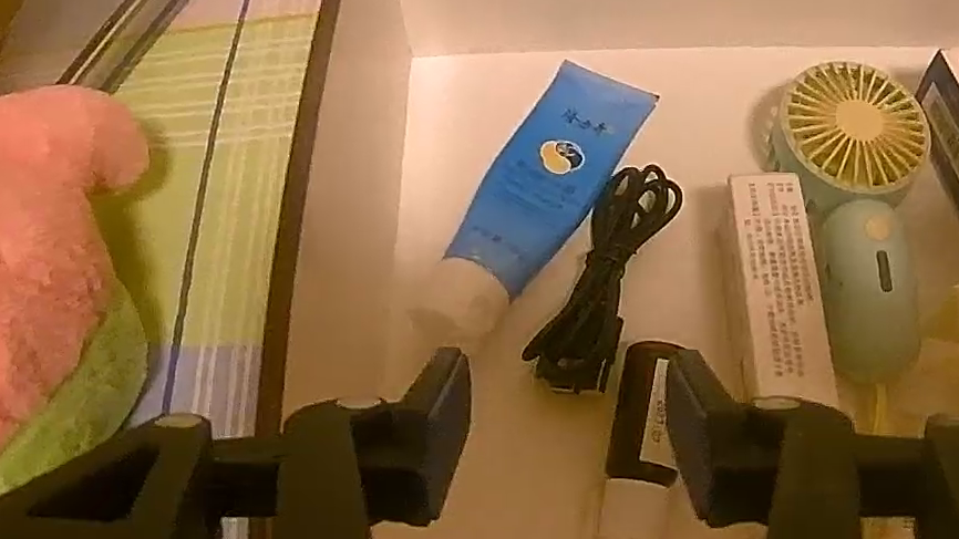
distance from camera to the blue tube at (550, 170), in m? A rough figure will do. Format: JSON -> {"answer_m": 0.32}
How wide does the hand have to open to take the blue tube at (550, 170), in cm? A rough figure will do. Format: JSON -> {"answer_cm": 4}
